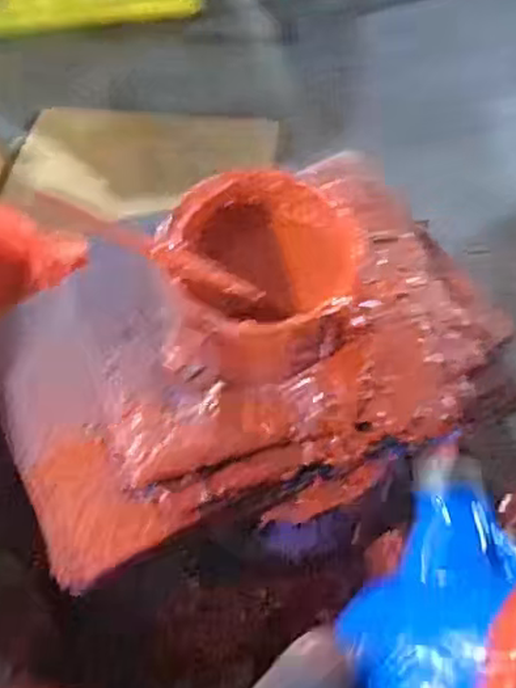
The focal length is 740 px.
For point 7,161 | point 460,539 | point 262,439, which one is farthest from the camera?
point 7,161

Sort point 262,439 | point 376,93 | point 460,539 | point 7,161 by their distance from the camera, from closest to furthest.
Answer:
point 460,539 < point 262,439 < point 7,161 < point 376,93

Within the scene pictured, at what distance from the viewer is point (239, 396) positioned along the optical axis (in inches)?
21.96

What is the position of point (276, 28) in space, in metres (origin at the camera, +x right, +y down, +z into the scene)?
(0.032, -0.526, 1.205)

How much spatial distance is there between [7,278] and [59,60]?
0.647 m

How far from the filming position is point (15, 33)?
118.3 centimetres

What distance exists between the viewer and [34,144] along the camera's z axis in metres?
1.168

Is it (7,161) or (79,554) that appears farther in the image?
(7,161)

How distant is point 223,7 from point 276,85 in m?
0.201

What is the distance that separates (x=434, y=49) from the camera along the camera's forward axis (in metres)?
1.278

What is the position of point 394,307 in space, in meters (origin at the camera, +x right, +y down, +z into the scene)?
(0.102, -0.028, 0.549)

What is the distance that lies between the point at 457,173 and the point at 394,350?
85.4cm

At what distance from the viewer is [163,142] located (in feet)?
4.094

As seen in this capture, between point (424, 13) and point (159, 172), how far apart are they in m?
0.542

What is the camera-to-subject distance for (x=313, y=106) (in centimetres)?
124.0

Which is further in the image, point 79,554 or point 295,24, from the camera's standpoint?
point 295,24

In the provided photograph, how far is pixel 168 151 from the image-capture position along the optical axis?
4.115 ft

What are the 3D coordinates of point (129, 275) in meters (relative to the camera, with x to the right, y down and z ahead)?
(-0.107, -0.057, 0.615)

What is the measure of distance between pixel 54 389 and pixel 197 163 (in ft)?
2.511

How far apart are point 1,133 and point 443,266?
86.8 cm

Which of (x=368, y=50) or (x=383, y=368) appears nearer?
(x=383, y=368)

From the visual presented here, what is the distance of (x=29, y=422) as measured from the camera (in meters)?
0.594

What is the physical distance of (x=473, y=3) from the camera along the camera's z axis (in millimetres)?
1261
